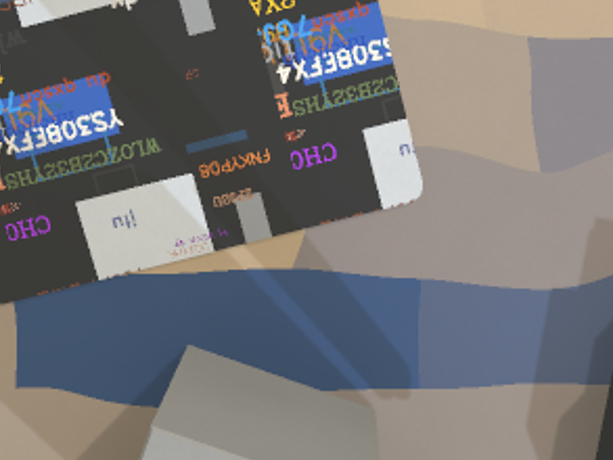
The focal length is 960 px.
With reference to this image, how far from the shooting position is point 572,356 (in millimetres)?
184

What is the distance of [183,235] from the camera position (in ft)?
0.593

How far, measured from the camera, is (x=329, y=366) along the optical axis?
18.6 centimetres

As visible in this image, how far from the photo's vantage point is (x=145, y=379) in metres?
0.188

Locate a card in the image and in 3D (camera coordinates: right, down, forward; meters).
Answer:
[168,109], at (-0.025, -0.022, 0.176)

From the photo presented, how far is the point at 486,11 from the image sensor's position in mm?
171
